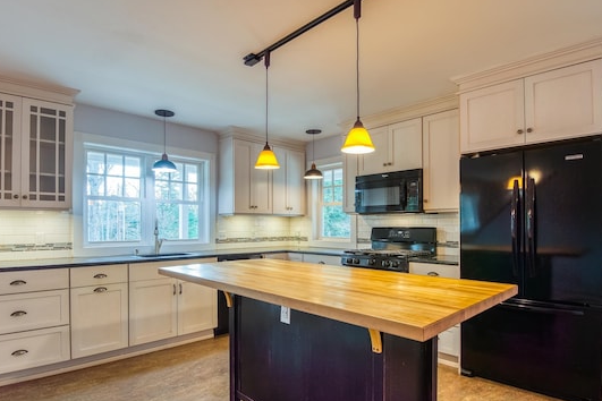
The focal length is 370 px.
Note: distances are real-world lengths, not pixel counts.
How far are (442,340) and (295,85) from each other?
260 cm

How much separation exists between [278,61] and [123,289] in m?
2.40

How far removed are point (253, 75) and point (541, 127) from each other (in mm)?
2185

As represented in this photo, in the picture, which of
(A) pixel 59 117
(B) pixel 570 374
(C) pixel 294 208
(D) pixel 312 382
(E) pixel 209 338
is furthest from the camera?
(C) pixel 294 208

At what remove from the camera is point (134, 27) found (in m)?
2.28

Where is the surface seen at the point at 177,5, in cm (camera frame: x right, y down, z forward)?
(-68, -107, 205)

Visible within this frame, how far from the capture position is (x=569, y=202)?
102 inches

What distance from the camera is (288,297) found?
1.59 meters

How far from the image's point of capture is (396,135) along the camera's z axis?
4002 millimetres

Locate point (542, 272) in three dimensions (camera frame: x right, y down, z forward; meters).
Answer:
(1.72, 0.52, 2.69)

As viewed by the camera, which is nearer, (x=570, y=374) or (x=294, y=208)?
(x=570, y=374)

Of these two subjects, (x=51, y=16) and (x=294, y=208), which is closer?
(x=51, y=16)

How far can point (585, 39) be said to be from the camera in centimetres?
250

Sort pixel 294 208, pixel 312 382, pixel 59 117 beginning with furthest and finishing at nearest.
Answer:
pixel 294 208, pixel 59 117, pixel 312 382

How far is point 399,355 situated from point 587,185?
1859 mm

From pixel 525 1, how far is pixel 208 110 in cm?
284

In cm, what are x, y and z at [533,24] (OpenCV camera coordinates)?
(140, -106, 231)

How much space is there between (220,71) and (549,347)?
124 inches

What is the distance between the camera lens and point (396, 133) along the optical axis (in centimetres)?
400

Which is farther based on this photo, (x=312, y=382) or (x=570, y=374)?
(x=570, y=374)

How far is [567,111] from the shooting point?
8.66 ft

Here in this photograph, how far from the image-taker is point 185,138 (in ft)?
14.6

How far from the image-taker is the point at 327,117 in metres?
4.26
